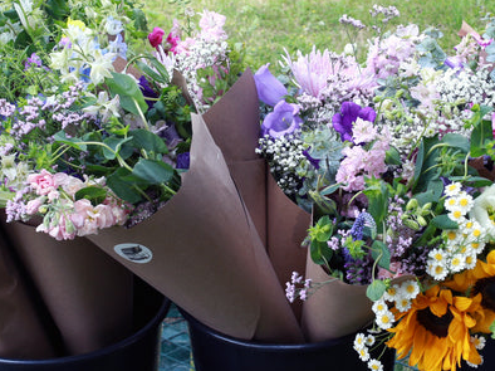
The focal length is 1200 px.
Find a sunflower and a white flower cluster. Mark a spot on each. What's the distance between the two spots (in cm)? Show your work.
Sunflower: pixel (437, 331), depth ≈ 151.7 cm
White flower cluster: pixel (457, 238), depth ≈ 141.3 cm
Difference in the image plane ≈ 11.9 cm
Depth difference = 151.7 - 141.3 = 10.4 cm
Total distance = sqrt(difference in the image plane^2 + depth difference^2) = sqrt(11.9^2 + 10.4^2) = 15.8 cm
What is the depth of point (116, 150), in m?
1.41
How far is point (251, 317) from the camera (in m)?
1.56
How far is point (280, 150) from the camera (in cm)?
157.5
